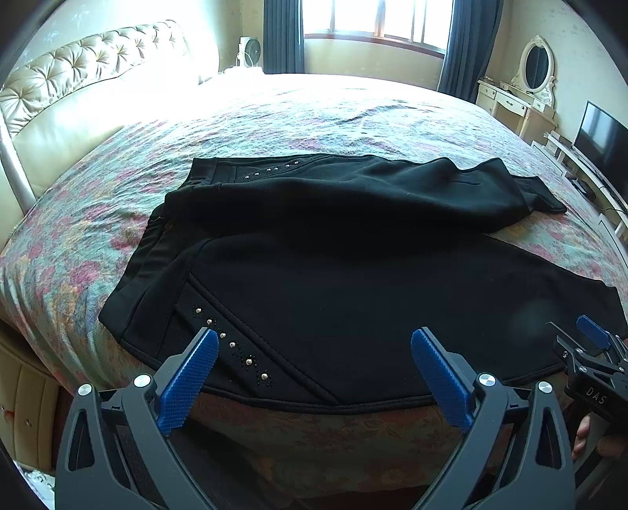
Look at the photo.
Find the depth of point (x=147, y=180). [centimetres]

Roughly 32.3 cm

From where this photo was taken, how far away is point (x=335, y=249) in centimetres?

Roughly 21.5 cm

If I'm looking through this camera, how far away is point (x=220, y=199) in centimetres?

Roughly 22.5 cm

what is distance of point (x=470, y=144) to the camera
[centimetres]

Roughly 48.1 cm

Is point (x=408, y=102) further back in the scene than point (x=412, y=78)?

No

